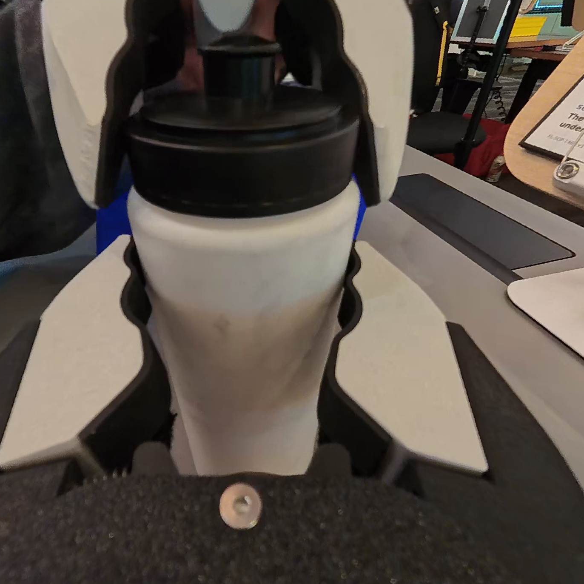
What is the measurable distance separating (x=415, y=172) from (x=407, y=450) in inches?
24.48

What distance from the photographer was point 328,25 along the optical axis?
99 millimetres

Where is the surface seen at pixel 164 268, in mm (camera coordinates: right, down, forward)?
(-36, -7, 91)

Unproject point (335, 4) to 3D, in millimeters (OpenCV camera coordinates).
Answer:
(11, -83, 95)

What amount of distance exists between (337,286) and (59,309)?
0.263ft

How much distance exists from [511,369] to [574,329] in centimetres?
8.3

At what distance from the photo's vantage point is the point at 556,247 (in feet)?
1.445

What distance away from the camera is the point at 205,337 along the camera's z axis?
0.337ft

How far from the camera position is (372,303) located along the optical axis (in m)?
0.098

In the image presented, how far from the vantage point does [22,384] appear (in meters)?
0.064

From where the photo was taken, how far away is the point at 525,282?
0.379 meters

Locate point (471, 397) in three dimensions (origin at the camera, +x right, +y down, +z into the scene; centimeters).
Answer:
(3.5, 2.1, 7.7)

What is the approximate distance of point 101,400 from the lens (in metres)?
0.064

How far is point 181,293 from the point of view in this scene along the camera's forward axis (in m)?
0.094

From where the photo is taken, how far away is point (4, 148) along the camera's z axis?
210 mm
